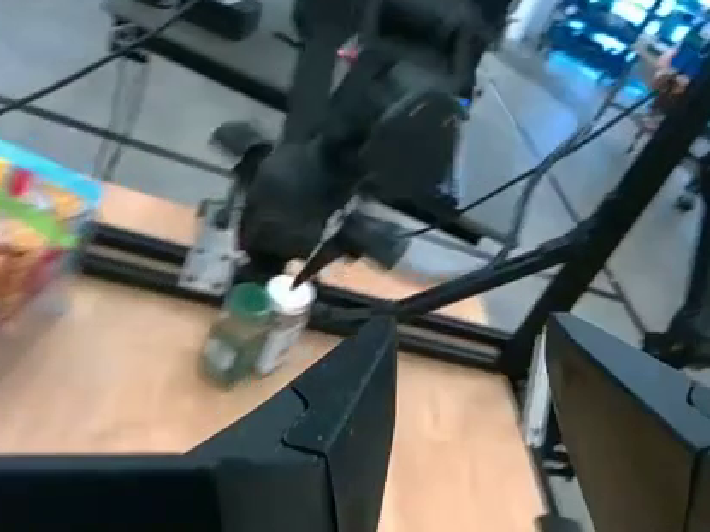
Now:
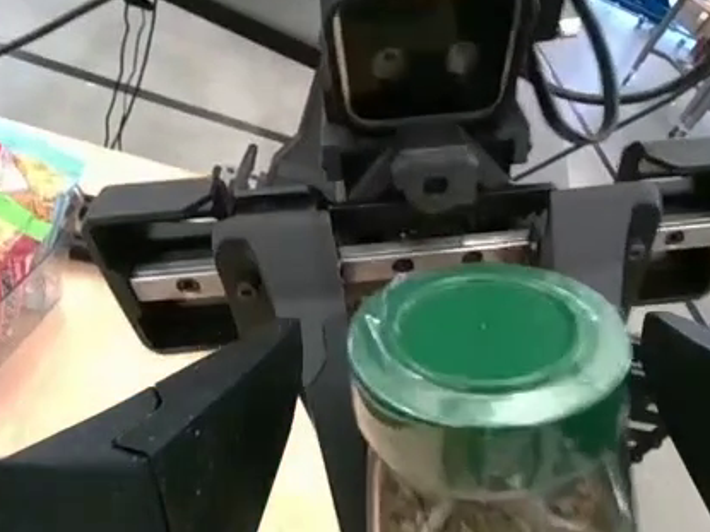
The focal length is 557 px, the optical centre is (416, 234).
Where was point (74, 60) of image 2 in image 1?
[64, 109]
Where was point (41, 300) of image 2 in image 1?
[55, 307]
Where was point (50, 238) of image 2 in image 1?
[70, 251]
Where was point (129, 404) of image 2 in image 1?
on the gripper
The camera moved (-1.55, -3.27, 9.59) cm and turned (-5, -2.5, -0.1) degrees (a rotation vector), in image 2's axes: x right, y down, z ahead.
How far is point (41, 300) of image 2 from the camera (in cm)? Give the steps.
In image 1: (55, 307)
Lens distortion: small
Corrected for the turn = (55, 307) rotated by (5, 2.5, 0.1) degrees = (91, 256)
Disparity in x = 91 - 41 = 50 px
Pixels from centre = 91 - 416 = -325 px
Depth = (focal length * move right - pixels from centre * move ahead) / disparity = (557 * (-1.55) - (-325) * 9.59) / 50 = (-863.35 - (-3116.75)) / 50 = 2253.4 / 50 = 45.1 cm
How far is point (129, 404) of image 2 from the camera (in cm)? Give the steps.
In image 1: it moves with the camera, so can't triangulate
Depth by eye: about 7.0 cm
